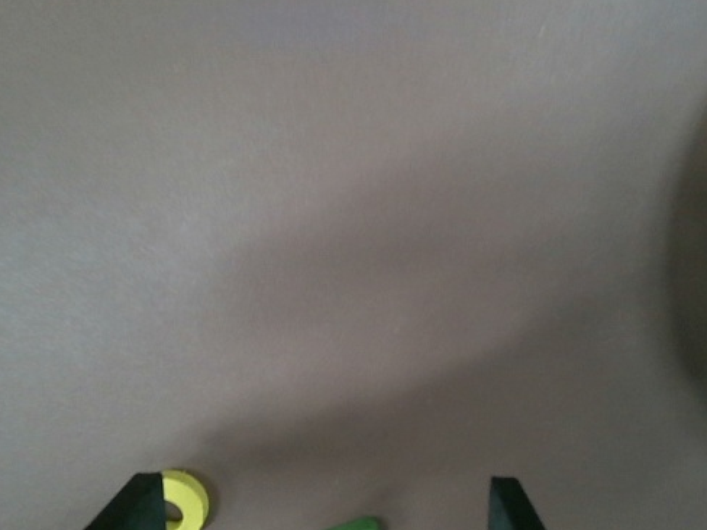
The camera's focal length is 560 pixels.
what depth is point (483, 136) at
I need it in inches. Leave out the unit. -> 7.4
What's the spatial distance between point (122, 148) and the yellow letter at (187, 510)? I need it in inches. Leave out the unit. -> 4.7
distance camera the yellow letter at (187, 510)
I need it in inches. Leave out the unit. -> 7.1
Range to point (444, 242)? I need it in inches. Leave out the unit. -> 7.4
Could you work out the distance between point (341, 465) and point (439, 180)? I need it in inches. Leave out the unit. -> 4.0
